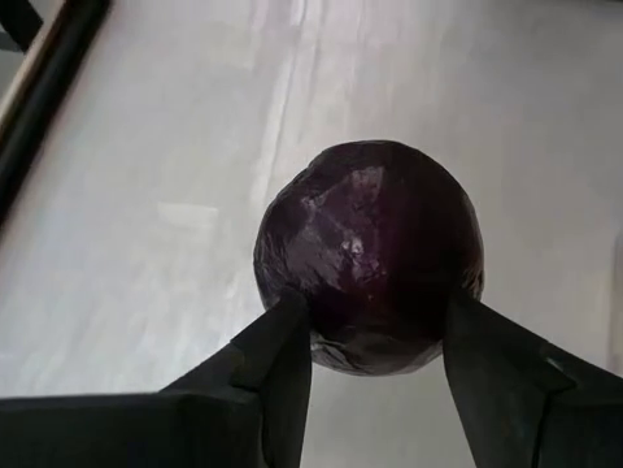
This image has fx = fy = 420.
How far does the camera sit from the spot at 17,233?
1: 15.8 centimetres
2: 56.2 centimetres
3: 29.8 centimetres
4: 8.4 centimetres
3

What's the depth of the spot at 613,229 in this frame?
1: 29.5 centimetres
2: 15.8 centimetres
1

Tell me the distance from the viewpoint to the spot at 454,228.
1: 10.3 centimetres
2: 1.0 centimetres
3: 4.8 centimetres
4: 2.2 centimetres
1

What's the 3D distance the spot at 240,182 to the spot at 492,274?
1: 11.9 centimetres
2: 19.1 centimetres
2

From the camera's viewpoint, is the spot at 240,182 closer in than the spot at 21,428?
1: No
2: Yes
1

